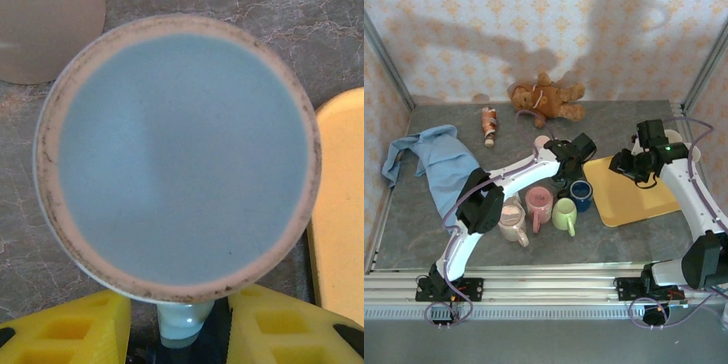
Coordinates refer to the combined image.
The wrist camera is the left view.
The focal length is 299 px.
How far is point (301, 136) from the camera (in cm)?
6.0
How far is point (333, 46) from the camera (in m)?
0.17
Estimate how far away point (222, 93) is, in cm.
6.0
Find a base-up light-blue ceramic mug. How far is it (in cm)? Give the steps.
Location: (180, 152)
Edges: (78, 53), (274, 266)
Size in pixels = √((274 - 78)² + (266 - 53)²) = 289 px
Physical size ≈ 5.7 cm
Distance from the camera = focal length × physical size / size in pixels = 299 × 5.7 / 289 = 5.9 cm
